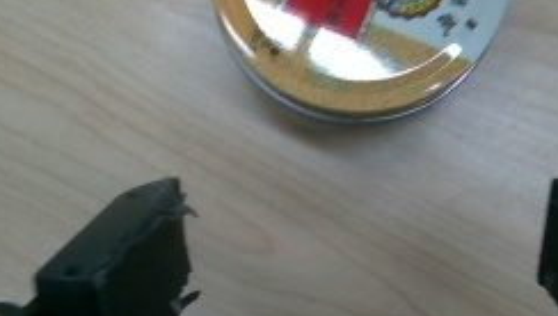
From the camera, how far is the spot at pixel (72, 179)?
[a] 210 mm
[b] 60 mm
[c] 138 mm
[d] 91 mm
c
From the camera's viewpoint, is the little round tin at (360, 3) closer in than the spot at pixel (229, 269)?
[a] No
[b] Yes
b
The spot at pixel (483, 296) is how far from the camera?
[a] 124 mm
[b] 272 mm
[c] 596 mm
a
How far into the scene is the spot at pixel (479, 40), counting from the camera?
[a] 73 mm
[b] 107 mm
b
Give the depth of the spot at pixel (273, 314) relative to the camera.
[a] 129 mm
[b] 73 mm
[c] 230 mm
a
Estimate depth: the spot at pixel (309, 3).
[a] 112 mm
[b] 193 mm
a
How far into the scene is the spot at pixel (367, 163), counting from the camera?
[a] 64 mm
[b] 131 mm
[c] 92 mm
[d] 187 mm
b
